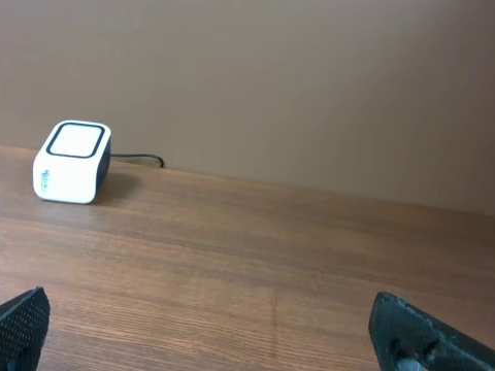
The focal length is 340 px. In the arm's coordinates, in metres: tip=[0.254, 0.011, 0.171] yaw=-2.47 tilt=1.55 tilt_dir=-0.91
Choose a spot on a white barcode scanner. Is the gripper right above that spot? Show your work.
White barcode scanner: at (71, 163)
Spot straight below the gripper: below the picture
Offset right in the picture ~ -0.181 m
Offset up in the picture ~ 0.366 m
Picture right, in the arm's axes = (cos(yaw), sin(yaw)) = (cos(-2.47), sin(-2.47)) = (-0.783, -0.622)
Picture up, in the arm's axes = (-sin(yaw), cos(yaw)) = (0.622, -0.783)
Move = offset right * picture right + offset up * picture up = -0.181 * (-0.783, -0.622) + 0.366 * (0.622, -0.783) = (0.369, -0.174) m
Target = tip + move = (0.254, 0.011) + (0.369, -0.174) = (0.623, -0.163) m
Length of the move = sqrt(0.369**2 + (-0.174)**2) = 0.408 m
Lined up (within 0.02 m)? 0.408 >= 0.02, so no
